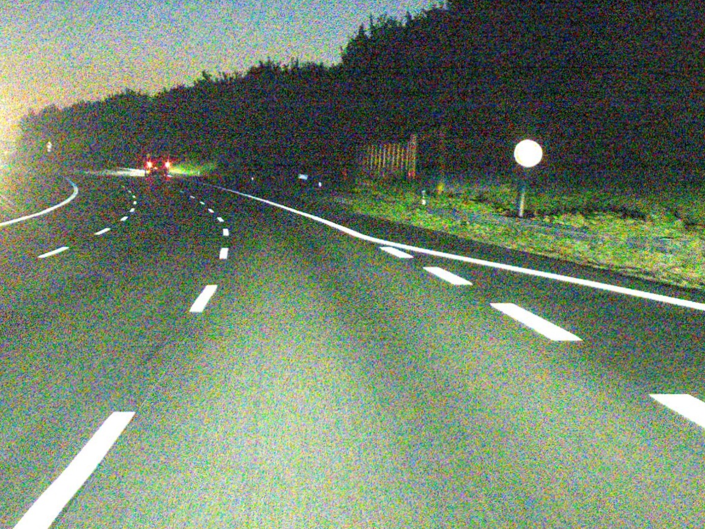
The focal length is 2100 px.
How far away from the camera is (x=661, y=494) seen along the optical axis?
10307mm

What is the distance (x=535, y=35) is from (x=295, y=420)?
182 feet

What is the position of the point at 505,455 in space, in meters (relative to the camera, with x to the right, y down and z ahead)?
(0.87, 1.08, 11.89)

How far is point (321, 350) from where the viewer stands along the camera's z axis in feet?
62.3

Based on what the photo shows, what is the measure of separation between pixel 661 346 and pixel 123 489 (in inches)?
394

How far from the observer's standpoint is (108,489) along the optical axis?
10.5 meters

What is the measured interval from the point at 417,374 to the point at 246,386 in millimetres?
1797

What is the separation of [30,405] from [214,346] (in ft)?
16.6

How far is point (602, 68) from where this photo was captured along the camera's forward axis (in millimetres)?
60061

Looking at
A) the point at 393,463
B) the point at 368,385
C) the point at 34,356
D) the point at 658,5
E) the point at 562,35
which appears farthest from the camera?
the point at 562,35

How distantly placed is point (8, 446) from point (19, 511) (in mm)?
2489

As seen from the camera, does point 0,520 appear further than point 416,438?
No

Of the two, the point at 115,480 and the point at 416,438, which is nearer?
the point at 115,480

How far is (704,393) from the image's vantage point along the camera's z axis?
1518cm

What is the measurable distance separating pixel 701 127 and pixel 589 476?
3967 centimetres

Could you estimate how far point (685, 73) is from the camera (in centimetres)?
5457

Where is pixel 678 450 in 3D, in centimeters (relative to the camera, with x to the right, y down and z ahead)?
(187, 106, 1205)

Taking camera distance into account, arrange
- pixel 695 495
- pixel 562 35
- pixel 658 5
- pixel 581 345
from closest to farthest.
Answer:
1. pixel 695 495
2. pixel 581 345
3. pixel 658 5
4. pixel 562 35

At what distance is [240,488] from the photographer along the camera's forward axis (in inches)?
420

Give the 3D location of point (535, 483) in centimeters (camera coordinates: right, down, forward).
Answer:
(93, 111, 1068)

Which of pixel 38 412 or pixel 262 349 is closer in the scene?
pixel 38 412

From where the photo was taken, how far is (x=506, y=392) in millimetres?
15341

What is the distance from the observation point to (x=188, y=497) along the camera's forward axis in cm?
1018
